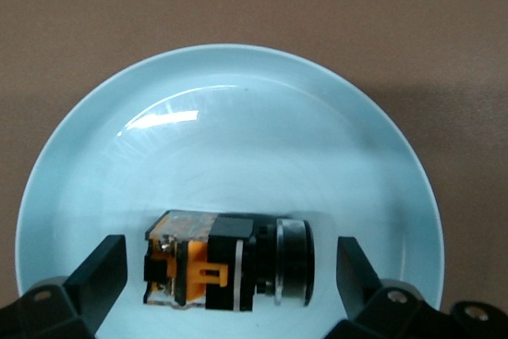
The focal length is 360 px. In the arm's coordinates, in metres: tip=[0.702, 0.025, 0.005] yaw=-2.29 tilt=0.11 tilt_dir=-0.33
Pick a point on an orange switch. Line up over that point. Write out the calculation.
Orange switch: pixel (228, 261)
Where the gripper would land: (231, 256)
Gap right in the image ≈ 0.001 m
Gap up in the image ≈ 0.008 m
Image right, in the arm's axes = (cos(yaw), sin(yaw)) = (cos(-2.29), sin(-2.29)) = (-0.659, -0.752)
Image up, in the arm's axes = (-sin(yaw), cos(yaw)) = (0.752, -0.659)
Move = gap right × image right + gap up × image up = 0.001 × (-0.659, -0.752) + 0.008 × (0.752, -0.659) = (0.005, -0.006) m
New position = tip + move = (0.702, 0.025) + (0.005, -0.006) = (0.707, 0.019) m
Length of the move = √(0.005² + (-0.006)²) = 0.008 m
Lined up already (within 0.02 m)? 0.008 < 0.02, so yes
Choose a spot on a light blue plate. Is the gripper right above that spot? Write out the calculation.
Light blue plate: pixel (232, 127)
Where the gripper would land: (231, 256)
Gap right in the image ≈ 0.001 m
Gap up in the image ≈ 0.059 m
Image right, in the arm's axes = (cos(yaw), sin(yaw)) = (cos(-2.29), sin(-2.29)) = (-0.659, -0.752)
Image up, in the arm's axes = (-sin(yaw), cos(yaw)) = (0.752, -0.659)
Move = gap right × image right + gap up × image up = 0.001 × (-0.659, -0.752) + 0.059 × (0.752, -0.659) = (0.044, -0.040) m
New position = tip + move = (0.702, 0.025) + (0.044, -0.040) = (0.746, -0.015) m
Length of the move = √(0.044² + (-0.040)²) = 0.059 m
Lined up (within 0.02 m)? 0.059 ≥ 0.02, so no
